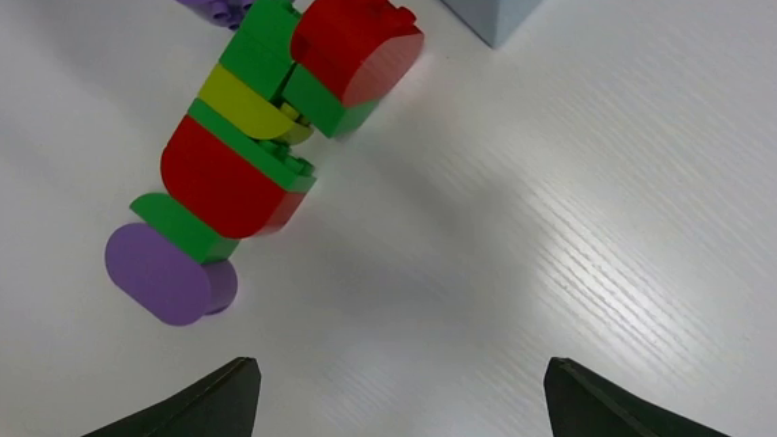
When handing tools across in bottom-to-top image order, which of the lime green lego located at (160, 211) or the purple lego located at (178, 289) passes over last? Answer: the lime green lego
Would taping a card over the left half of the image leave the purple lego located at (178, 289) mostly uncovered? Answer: no
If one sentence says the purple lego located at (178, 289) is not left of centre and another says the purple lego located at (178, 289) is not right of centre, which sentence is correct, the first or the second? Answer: the second
